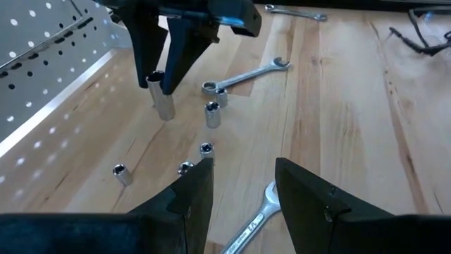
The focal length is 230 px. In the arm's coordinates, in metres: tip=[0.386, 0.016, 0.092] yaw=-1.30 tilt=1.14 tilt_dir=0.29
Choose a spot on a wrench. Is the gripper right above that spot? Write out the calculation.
Wrench: pixel (251, 226)
Going straight down, the gripper lands at: (246, 240)
Gap right in the picture ≈ 0.005 m
Gap up in the picture ≈ 0.011 m
Picture right, in the arm's axes = (cos(yaw), sin(yaw)) = (cos(-1.30), sin(-1.30)) = (0.267, -0.964)
Picture up, in the arm's axes = (-sin(yaw), cos(yaw)) = (0.964, 0.267)
Move = gap right × picture right + gap up × picture up = 0.005 × (0.267, -0.964) + 0.011 × (0.964, 0.267) = (0.012, -0.002) m
Target = tip + move = (0.386, 0.016) + (0.012, -0.002) = (0.398, 0.014) m
Distance to move = √(0.012² + (-0.002)²) = 0.012 m
Lined up (within 0.02 m)? 0.012 < 0.02, so yes
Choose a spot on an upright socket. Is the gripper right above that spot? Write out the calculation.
Upright socket: pixel (162, 106)
Going straight down, the gripper lands at: (246, 240)
Gap right in the picture ≈ -0.086 m
Gap up in the picture ≈ 0.133 m
Picture right, in the arm's axes = (cos(yaw), sin(yaw)) = (cos(-1.30), sin(-1.30)) = (0.267, -0.964)
Picture up, in the arm's axes = (-sin(yaw), cos(yaw)) = (0.964, 0.267)
Move = gap right × picture right + gap up × picture up = -0.086 × (0.267, -0.964) + 0.133 × (0.964, 0.267) = (0.105, 0.118) m
Target = tip + move = (0.386, 0.016) + (0.105, 0.118) = (0.491, 0.134) m
Distance to move = √(0.105² + 0.118²) = 0.158 m
Lined up (within 0.02 m)? 0.158 ≥ 0.02, so no
